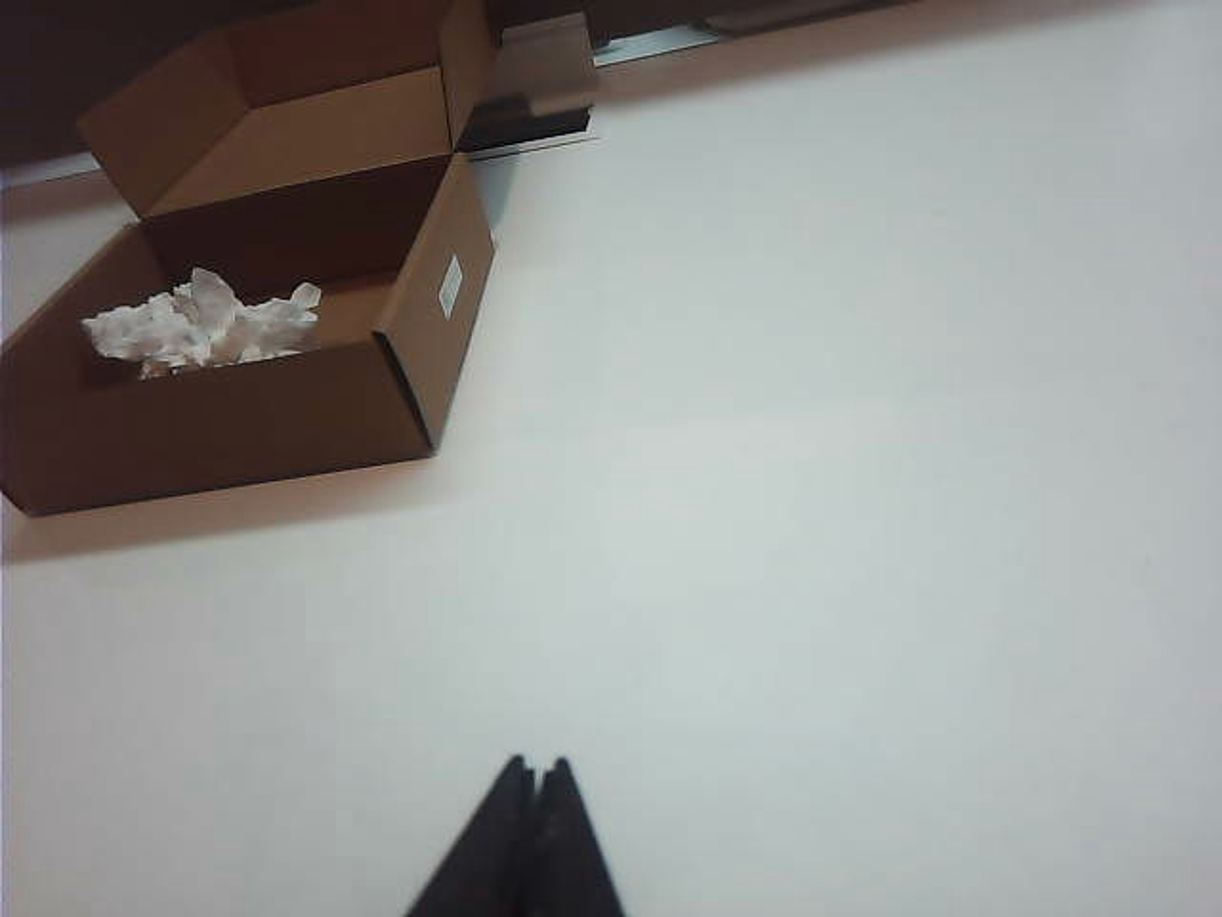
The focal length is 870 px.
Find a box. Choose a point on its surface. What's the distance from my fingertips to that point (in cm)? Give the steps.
Where the fingertips would meet: at (540, 794), depth: about 9.6 cm
Box: at (281, 153), depth: about 53.6 cm
Forward = object depth - fingertip depth = 53.6 - 9.6 = 44.0 cm
Right of the fingertips: about -20.0 cm
Down from the fingertips: about -22.3 cm
Distance = sqrt(forward^2 + right^2 + down^2) = sqrt(44.0^2 + (-20.0)^2 + (-22.3)^2) = 53.2 cm
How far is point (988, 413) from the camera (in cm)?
31.7
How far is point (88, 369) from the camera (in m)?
0.450
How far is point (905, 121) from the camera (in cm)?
51.7
